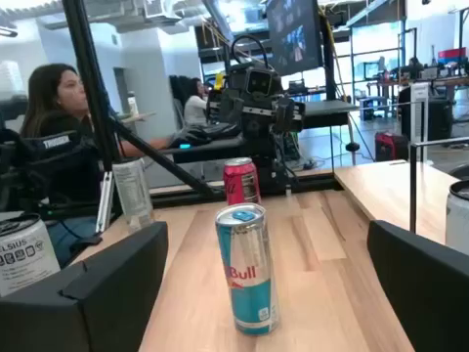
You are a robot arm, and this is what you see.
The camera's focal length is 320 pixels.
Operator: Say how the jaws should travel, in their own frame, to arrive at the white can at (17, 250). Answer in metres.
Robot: Left by 0.232 m, down by 0.118 m and forward by 0.166 m.
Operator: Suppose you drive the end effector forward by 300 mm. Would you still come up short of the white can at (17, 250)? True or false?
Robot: False.
